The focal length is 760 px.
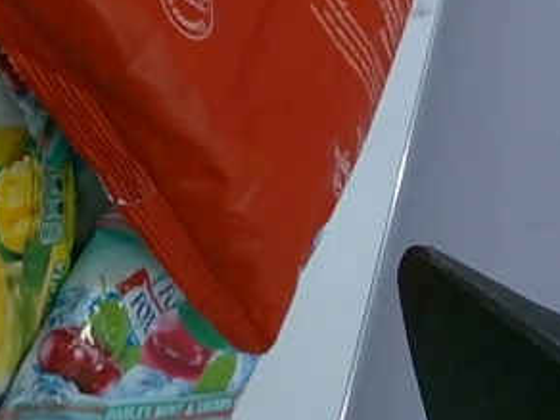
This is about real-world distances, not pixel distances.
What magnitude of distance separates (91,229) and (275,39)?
0.102m

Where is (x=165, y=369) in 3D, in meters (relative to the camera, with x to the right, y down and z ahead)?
(-0.045, 0.062, 0.296)

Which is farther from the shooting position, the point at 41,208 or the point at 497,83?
the point at 497,83

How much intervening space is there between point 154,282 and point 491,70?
311 millimetres

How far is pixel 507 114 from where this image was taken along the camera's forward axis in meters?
0.492

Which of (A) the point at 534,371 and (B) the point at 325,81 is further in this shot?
(B) the point at 325,81

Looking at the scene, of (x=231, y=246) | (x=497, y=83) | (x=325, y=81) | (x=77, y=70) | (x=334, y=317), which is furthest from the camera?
(x=497, y=83)

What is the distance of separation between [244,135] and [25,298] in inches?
3.80

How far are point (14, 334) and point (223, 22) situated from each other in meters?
0.126

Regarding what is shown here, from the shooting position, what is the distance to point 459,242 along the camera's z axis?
49.8 centimetres

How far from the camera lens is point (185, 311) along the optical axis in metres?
0.294

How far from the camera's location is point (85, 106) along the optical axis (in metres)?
0.199

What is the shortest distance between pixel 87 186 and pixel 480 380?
0.650 feet

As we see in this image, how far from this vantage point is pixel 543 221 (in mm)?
468

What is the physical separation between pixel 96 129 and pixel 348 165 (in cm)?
11.0

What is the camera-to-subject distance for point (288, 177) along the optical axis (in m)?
0.248

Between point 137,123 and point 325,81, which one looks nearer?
point 137,123

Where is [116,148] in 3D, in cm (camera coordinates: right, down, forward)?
(-4.6, -1.7, 20.9)

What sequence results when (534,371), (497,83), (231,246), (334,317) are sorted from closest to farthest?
(534,371) < (231,246) < (334,317) < (497,83)

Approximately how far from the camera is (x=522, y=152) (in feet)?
1.582

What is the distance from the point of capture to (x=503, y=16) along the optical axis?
1.647 ft

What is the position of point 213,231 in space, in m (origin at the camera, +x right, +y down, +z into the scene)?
(-0.021, 0.006, 0.231)

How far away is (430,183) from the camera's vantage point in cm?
51.7
